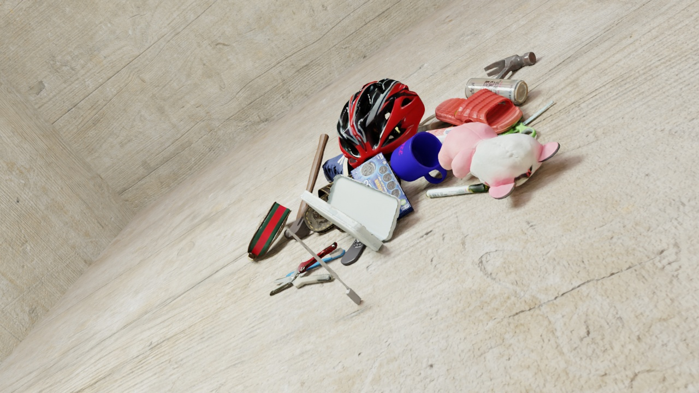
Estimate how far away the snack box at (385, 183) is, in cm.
104.2
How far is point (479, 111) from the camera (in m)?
1.07
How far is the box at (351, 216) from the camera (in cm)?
101.5
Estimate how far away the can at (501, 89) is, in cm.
114.0
